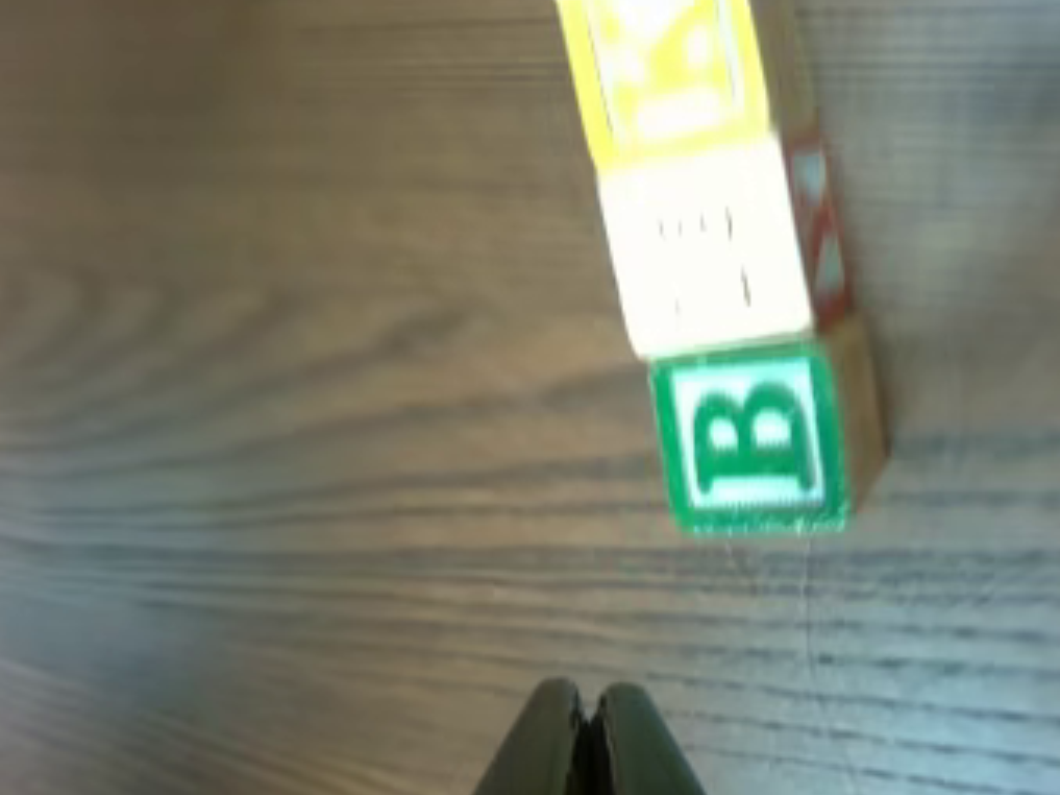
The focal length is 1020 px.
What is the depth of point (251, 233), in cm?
24.0
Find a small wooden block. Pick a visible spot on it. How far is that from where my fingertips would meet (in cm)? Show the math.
Where the fingertips would meet: pixel (582, 738), depth ≈ 9.5 cm
Small wooden block: pixel (680, 29), depth ≈ 15.5 cm
Forward = object depth - fingertip depth = 15.5 - 9.5 = 6.0 cm
Right of the fingertips ≈ 1.5 cm
Down from the fingertips ≈ -8.6 cm
Straight-line distance = √(forward² + right² + down²) = √(6.0² + 1.5² + (-8.6)²) = 10.6 cm
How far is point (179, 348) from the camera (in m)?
0.258
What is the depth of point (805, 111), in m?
0.170
